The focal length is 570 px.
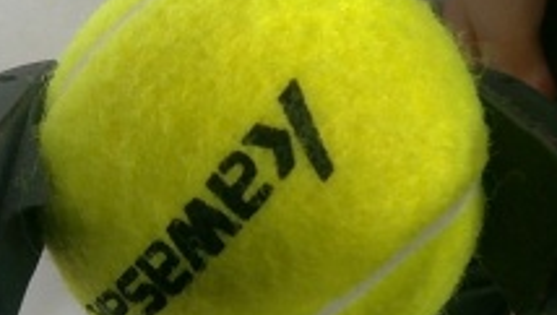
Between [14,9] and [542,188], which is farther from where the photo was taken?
[14,9]

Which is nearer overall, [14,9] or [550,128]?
[550,128]

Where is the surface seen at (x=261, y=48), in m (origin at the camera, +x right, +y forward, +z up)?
(-0.002, 0.062, 0.012)

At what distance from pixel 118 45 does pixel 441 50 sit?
40mm

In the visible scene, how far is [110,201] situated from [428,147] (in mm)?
38

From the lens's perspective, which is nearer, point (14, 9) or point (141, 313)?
point (141, 313)

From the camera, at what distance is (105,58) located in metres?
0.067

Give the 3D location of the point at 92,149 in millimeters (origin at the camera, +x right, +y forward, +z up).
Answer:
(-23, 68, 1)

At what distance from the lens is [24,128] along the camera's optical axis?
0.080 metres

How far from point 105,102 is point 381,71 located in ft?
0.107

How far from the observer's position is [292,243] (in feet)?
0.215

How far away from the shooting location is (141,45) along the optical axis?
6.4cm

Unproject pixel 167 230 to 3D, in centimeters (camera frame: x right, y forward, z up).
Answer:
(-1.3, 6.6, -0.9)

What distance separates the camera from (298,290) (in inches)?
2.67

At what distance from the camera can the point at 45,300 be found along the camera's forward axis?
151mm

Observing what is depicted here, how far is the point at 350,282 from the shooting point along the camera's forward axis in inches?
2.67

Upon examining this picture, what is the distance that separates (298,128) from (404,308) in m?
0.027

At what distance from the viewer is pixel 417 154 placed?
66 mm

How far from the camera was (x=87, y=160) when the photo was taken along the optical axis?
0.069 meters

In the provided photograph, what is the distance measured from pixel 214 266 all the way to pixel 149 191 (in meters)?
0.012
